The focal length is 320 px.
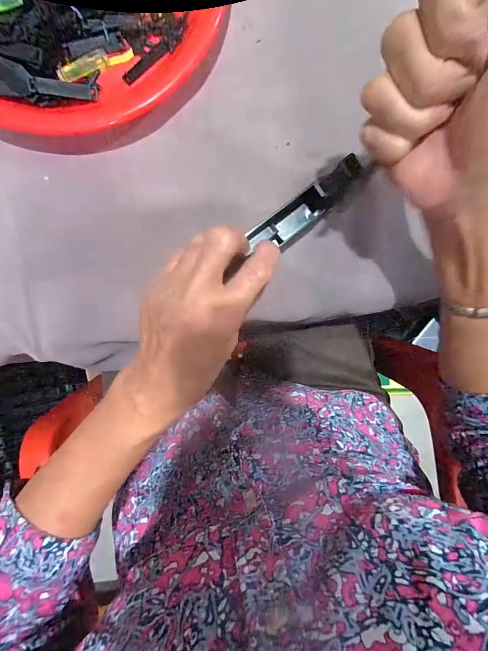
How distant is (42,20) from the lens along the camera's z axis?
227 mm

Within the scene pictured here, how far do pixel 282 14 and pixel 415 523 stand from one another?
38.9 centimetres

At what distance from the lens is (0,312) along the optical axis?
26.2 centimetres

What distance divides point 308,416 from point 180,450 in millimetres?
133

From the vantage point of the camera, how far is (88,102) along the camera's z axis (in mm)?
251

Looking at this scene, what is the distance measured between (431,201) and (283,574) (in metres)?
0.222

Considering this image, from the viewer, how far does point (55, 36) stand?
0.233m

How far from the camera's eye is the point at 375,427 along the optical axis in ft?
1.103

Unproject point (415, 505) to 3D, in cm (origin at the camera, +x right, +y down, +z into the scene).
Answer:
(11.7, 12.3, 21.6)

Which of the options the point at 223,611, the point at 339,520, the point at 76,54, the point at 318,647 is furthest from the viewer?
the point at 76,54

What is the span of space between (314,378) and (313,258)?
0.529 ft

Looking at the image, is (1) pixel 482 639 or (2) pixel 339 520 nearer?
(1) pixel 482 639

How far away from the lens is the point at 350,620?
0.152 metres

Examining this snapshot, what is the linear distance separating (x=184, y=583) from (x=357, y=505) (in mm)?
123

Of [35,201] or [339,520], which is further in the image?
[35,201]

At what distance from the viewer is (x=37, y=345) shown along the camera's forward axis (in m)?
0.269

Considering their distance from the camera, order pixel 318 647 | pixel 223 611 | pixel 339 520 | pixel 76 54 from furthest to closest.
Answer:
1. pixel 76 54
2. pixel 339 520
3. pixel 223 611
4. pixel 318 647

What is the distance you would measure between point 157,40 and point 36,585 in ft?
1.328

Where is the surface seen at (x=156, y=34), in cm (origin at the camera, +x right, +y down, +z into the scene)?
(-6.9, -22.8, 24.7)

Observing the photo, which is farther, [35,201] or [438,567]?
[35,201]

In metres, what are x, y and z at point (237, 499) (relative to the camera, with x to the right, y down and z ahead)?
(-0.005, 0.131, 0.237)

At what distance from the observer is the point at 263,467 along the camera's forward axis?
24.9 cm

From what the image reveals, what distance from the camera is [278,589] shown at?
0.166 meters
